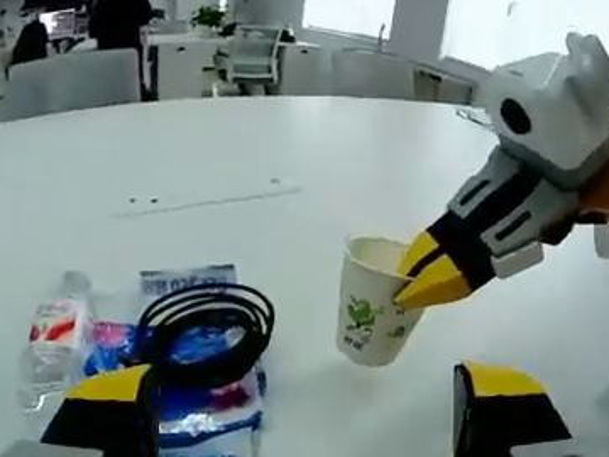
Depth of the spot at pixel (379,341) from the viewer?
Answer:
24.2 centimetres
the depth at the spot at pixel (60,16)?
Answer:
217.3 centimetres
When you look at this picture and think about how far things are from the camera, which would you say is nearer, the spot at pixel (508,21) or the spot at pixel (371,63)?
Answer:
The spot at pixel (371,63)
